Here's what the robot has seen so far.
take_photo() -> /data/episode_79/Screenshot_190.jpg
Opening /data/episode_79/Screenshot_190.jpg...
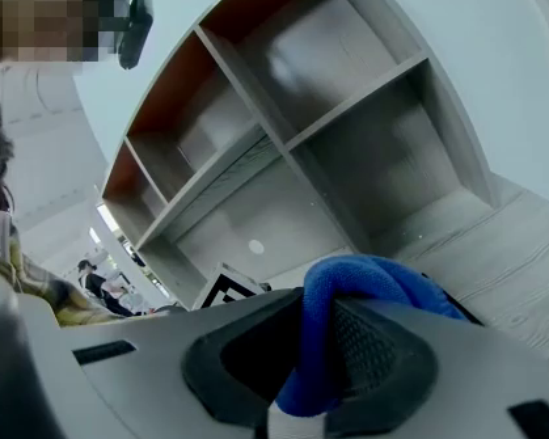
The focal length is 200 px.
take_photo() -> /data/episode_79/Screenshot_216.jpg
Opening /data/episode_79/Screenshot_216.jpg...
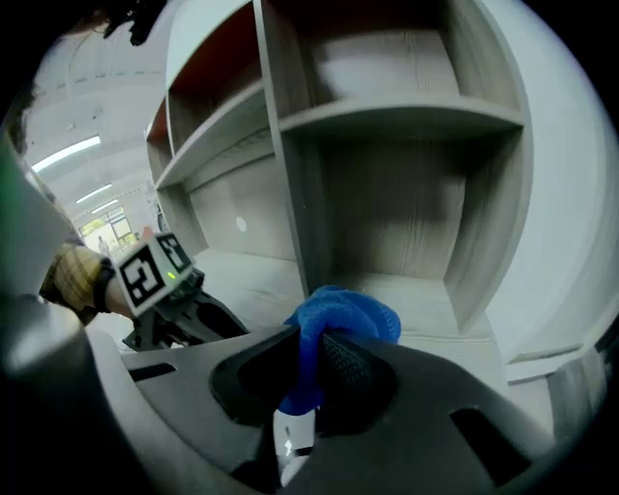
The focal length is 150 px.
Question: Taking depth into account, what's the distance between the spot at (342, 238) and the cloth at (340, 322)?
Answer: 22.2 centimeters.

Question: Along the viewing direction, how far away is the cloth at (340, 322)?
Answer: 9.5 centimeters.

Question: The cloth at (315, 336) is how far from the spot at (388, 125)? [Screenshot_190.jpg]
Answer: 37.6 centimeters.

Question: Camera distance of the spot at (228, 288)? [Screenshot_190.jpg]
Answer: 23.2 centimeters.

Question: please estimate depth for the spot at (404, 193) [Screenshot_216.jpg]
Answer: 21.1 centimeters.

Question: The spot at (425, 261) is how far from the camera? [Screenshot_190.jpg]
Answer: 26.6 centimeters.

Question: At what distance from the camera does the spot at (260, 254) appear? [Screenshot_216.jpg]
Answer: 45.7 centimeters.

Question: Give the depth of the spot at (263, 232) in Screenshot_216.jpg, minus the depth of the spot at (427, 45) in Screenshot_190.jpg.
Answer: 26.6 centimeters.

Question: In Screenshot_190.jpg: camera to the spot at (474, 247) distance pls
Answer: 20.4 centimeters.

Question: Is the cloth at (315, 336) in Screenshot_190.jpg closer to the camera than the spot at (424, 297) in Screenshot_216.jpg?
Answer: Yep.

